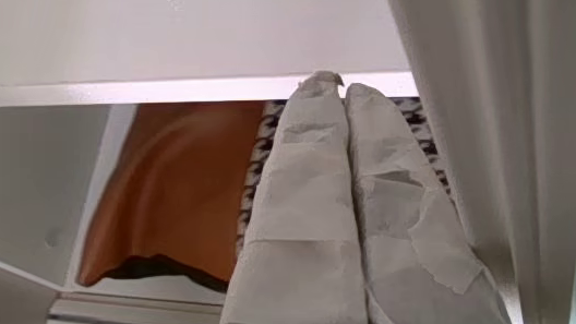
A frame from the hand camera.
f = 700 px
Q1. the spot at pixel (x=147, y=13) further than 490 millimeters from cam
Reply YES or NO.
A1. NO

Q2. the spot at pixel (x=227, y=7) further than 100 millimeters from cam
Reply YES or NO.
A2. YES

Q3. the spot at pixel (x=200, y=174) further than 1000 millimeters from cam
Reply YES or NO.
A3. NO

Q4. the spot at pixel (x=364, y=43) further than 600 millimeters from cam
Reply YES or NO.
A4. NO

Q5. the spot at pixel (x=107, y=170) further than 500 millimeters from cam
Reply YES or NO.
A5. YES

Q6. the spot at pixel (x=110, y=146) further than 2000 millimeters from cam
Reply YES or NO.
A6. NO

